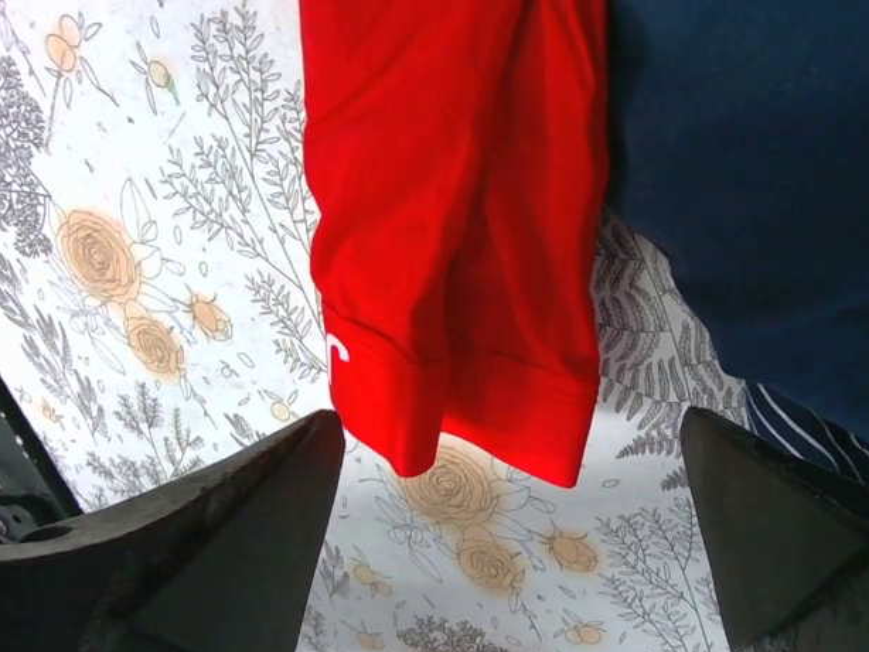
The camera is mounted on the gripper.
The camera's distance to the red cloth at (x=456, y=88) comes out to 13 centimeters.
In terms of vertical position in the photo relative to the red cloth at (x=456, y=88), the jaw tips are further down.
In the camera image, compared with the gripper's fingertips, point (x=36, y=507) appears lower.
